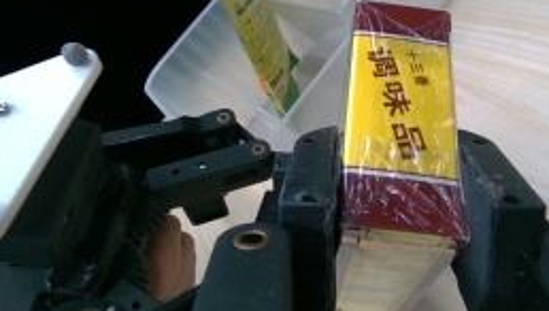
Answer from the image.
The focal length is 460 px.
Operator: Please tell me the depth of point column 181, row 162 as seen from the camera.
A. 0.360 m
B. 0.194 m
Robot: B.
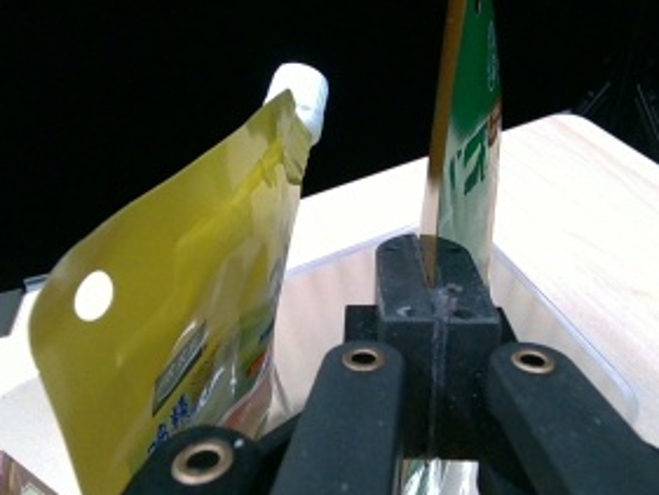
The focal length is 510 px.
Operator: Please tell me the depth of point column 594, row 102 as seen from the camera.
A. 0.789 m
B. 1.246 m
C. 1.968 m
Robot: B.
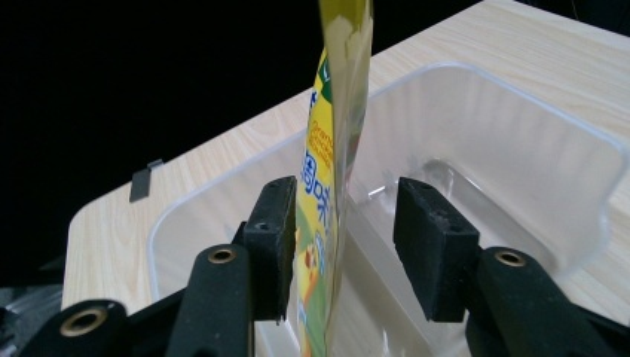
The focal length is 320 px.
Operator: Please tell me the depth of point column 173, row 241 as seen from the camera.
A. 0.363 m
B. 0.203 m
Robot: B.
